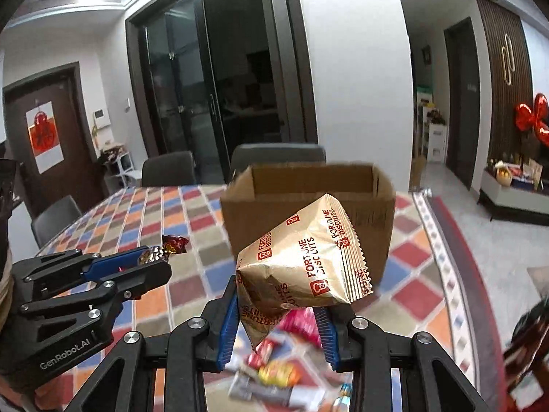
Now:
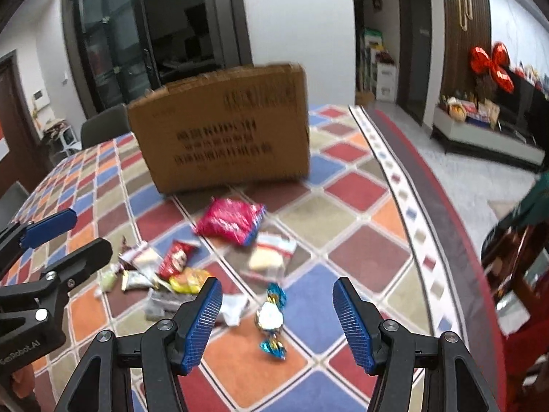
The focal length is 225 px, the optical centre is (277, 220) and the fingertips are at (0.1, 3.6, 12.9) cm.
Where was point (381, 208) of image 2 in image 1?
[436, 316]
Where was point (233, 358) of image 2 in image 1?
out of view
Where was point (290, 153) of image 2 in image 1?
[370, 265]
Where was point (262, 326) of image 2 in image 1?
out of view
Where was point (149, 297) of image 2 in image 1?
[235, 380]
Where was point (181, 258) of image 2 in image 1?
[268, 351]
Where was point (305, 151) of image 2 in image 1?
[383, 264]
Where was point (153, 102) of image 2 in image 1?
[247, 202]
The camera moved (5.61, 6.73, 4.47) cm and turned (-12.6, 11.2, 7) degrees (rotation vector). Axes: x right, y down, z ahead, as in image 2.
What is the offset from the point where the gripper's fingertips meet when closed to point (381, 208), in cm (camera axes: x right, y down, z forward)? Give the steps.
In image 1: (436, 316)
Lens distortion: too large to triangulate
Estimated depth ≈ 25.4 cm
Right of the camera ≈ 12.7 cm
Down from the camera ≈ -1.5 cm
From the fingertips = (right, down, depth) - fingertips = (12.7, -1.5, 25.4) - (0.1, 3.6, 12.9) = (12.6, -5.1, 12.5) cm
Would the fingertips close on that exact spot? no
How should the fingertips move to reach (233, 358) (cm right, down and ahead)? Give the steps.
In image 1: out of view, so can't triangulate
Estimated depth ≈ 15.5 cm
Right of the camera ≈ -3.6 cm
Down from the camera ≈ 11.2 cm
From the fingertips = (right, down, depth) - fingertips = (-3.6, 11.2, 15.5) - (0.1, 3.6, 12.9) = (-3.7, 7.6, 2.6) cm
Would the fingertips close on that exact spot? no
